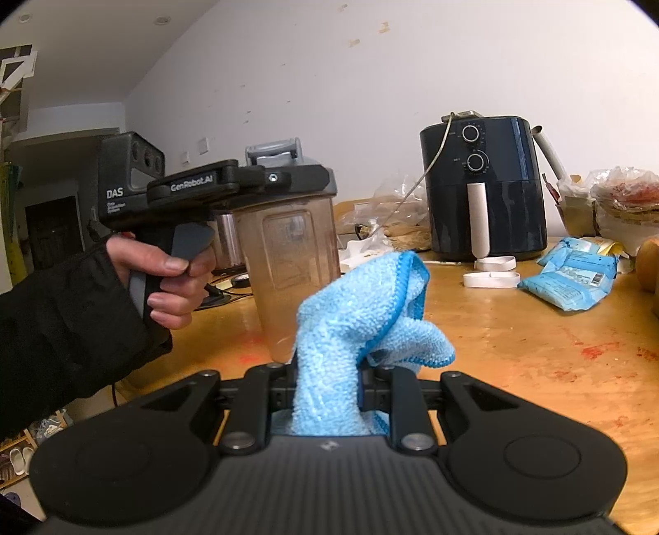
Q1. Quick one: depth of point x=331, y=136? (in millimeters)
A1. roughly 1138 mm

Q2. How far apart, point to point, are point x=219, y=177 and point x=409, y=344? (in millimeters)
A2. roughly 140 mm

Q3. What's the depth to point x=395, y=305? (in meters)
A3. roughly 0.098 m

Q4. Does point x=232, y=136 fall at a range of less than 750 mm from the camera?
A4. no

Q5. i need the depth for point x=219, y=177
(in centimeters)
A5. roughly 16.8 cm

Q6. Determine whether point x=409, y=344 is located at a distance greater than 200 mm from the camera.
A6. no

